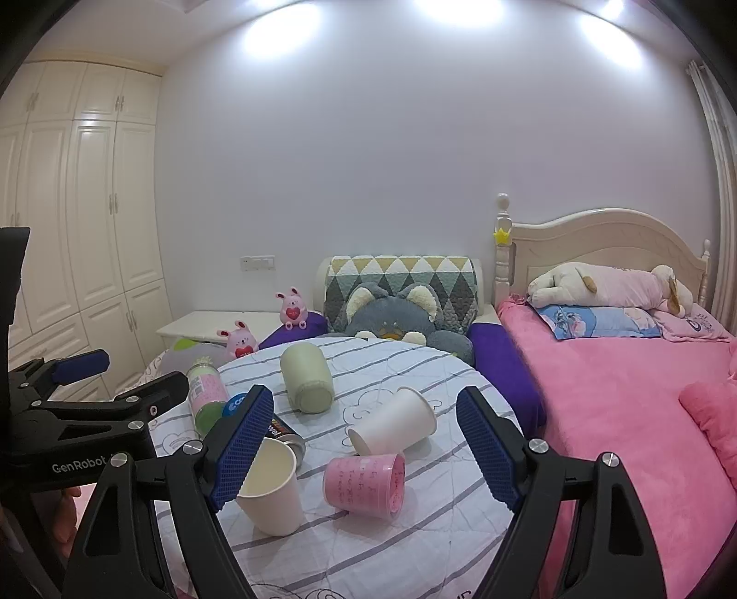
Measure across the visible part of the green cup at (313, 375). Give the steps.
True size ≈ 7.2 cm
Edge pixels: (284, 384), (330, 371)
Size in pixels = √((330 - 284)² + (384 - 371)²) = 48 px
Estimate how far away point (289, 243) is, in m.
1.437
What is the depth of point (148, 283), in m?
1.622
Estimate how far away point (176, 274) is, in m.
1.725
